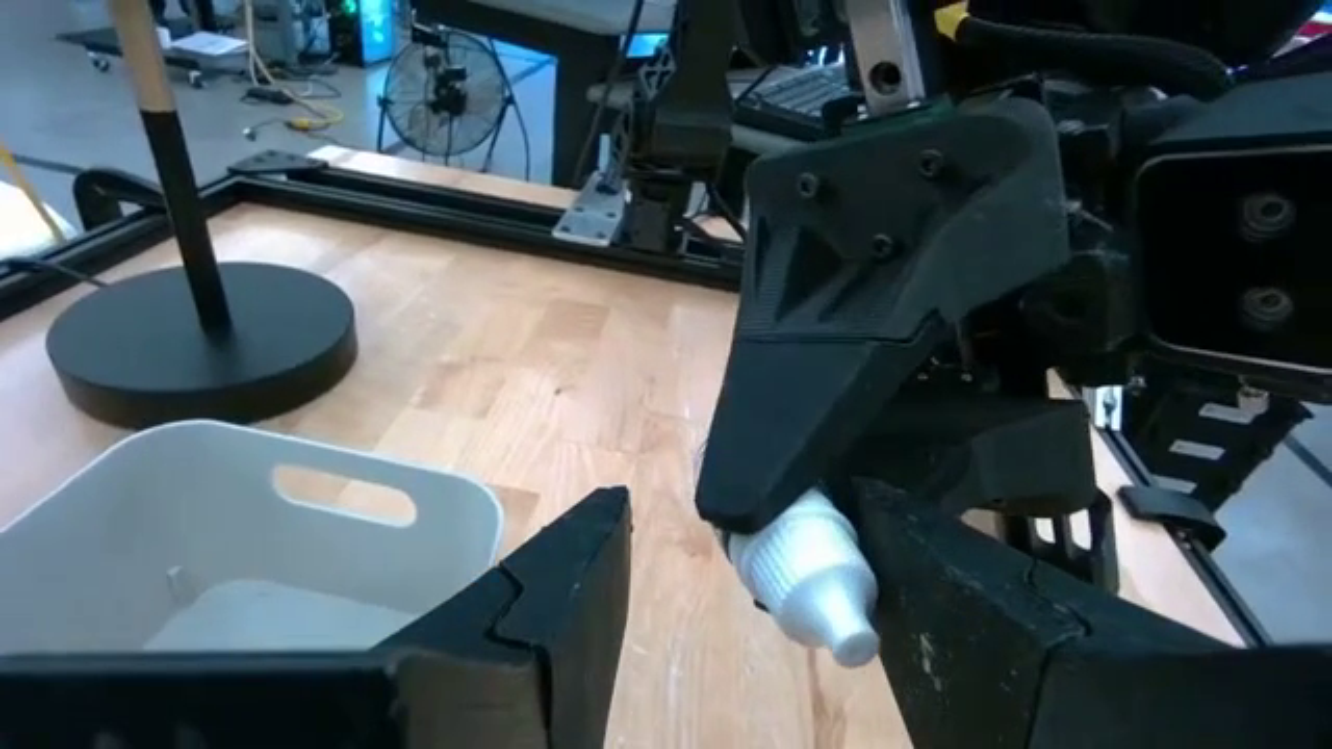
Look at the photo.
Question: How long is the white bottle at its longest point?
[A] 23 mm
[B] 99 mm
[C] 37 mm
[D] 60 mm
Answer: [A]

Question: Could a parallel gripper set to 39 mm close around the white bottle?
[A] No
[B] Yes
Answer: [B]

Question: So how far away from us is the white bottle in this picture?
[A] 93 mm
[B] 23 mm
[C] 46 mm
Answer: [A]

